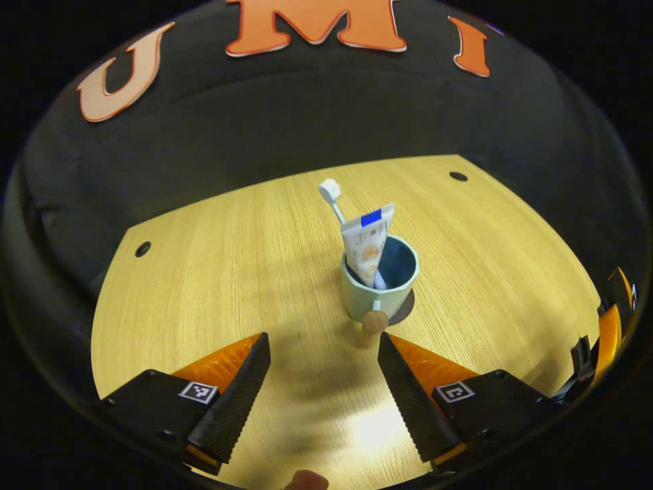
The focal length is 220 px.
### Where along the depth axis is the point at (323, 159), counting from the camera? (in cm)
47.7 centimetres

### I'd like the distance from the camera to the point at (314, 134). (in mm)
416 millimetres

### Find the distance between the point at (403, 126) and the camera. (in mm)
428 millimetres

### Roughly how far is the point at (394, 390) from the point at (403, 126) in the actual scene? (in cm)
55.4 centimetres

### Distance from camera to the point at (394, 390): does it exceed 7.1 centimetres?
yes

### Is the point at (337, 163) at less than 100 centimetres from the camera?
yes

